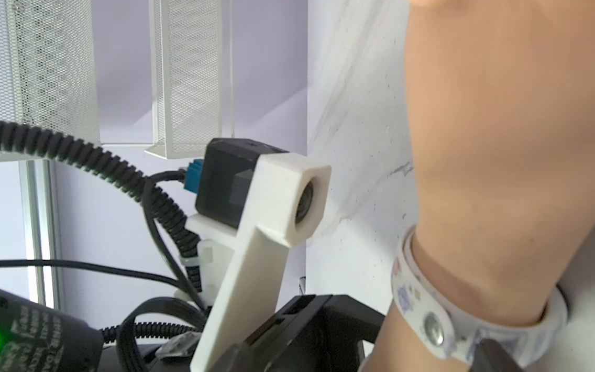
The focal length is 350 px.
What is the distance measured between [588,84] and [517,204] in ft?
0.104

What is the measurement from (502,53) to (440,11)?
0.019 m

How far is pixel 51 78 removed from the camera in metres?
0.553

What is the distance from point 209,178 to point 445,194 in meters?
0.097

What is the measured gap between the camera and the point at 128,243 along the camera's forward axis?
0.642 m

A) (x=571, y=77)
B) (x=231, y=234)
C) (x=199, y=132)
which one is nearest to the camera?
(x=571, y=77)

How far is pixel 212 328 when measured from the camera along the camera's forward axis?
15.4 centimetres

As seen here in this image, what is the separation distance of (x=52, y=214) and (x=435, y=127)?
25.67 inches

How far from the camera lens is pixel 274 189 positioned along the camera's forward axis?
0.450ft

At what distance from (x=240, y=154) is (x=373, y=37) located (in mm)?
186

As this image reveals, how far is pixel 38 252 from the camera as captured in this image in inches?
23.95

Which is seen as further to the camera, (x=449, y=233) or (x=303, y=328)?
(x=303, y=328)

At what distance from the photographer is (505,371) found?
75 millimetres

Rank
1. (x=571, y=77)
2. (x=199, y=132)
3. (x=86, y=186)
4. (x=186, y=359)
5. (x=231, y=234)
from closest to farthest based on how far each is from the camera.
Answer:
(x=571, y=77)
(x=231, y=234)
(x=186, y=359)
(x=199, y=132)
(x=86, y=186)

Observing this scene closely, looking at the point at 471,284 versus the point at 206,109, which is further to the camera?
the point at 206,109

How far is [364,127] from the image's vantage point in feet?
1.007

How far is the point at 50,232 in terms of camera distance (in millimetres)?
607

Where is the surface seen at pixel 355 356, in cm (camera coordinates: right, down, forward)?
(2.7, 7.0, 15.9)

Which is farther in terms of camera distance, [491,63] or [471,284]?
[471,284]

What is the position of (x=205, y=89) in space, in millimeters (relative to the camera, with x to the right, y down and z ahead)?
(-116, -121, 485)

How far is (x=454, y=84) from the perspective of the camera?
0.271 ft

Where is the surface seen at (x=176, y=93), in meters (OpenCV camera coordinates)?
(-0.142, -0.108, 0.457)

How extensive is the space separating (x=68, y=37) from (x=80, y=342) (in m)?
0.506
